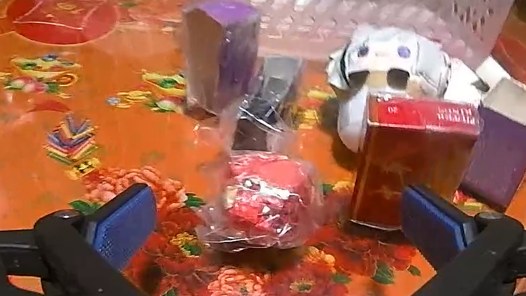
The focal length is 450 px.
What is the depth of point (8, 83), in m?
0.286
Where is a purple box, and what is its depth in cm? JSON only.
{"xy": [221, 31], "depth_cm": 24.3}
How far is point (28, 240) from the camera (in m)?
0.086
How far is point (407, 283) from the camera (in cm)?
18.0
